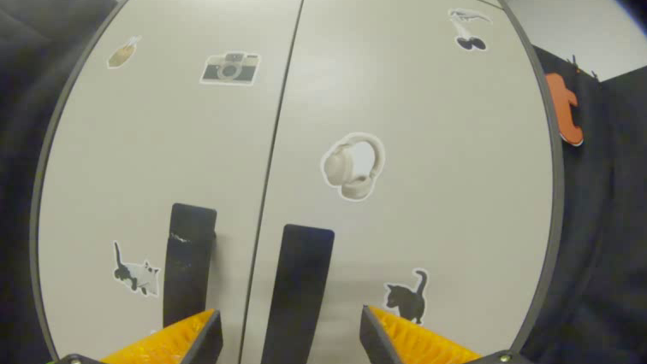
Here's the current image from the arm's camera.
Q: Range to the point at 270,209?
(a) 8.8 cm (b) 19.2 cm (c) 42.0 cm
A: b
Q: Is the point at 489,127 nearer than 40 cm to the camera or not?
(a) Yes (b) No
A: a
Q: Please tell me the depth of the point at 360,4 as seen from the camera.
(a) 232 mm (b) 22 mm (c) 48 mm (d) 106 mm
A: a
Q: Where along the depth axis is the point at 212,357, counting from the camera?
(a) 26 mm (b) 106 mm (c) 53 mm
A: b
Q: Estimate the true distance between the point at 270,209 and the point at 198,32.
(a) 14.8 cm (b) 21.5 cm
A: b
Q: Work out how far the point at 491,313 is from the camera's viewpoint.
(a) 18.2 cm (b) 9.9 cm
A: a
